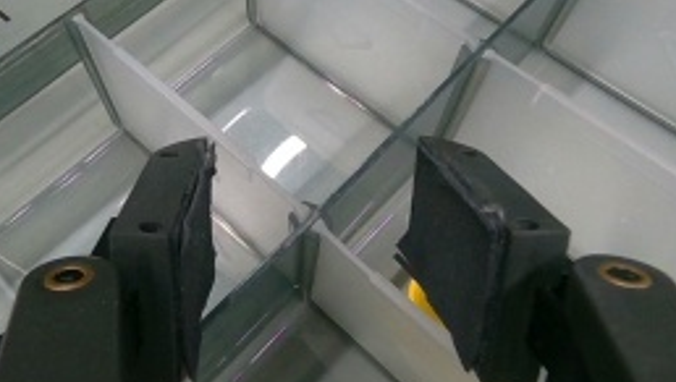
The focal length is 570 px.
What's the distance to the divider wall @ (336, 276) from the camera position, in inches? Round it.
It's roughly 4 in from the lens.
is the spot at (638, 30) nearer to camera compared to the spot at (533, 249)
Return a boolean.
false
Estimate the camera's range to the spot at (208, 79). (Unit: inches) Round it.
I'd say 6 in.
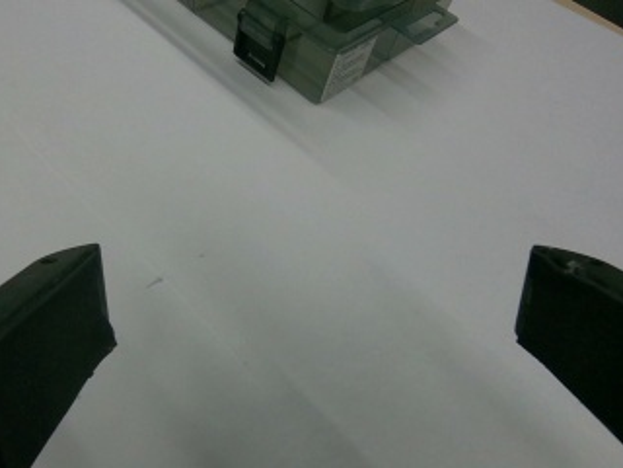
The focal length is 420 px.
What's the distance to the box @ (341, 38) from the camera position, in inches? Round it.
It's roughly 7 in from the lens.
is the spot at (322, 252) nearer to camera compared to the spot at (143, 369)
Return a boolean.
false
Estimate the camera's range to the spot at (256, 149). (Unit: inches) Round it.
I'd say 7 in.
